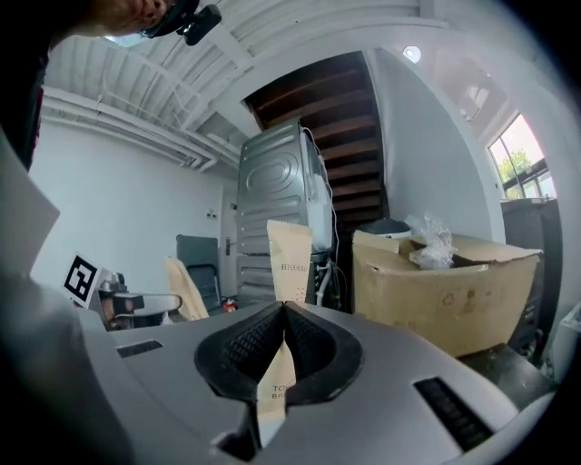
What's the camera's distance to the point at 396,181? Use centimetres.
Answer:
~137.2 centimetres
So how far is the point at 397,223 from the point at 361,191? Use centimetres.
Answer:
~90.9 centimetres
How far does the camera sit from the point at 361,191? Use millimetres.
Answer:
~1717 millimetres
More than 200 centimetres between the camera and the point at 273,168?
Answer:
nope
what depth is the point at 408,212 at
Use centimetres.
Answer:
~117.5 centimetres
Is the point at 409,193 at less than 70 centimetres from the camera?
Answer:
nope
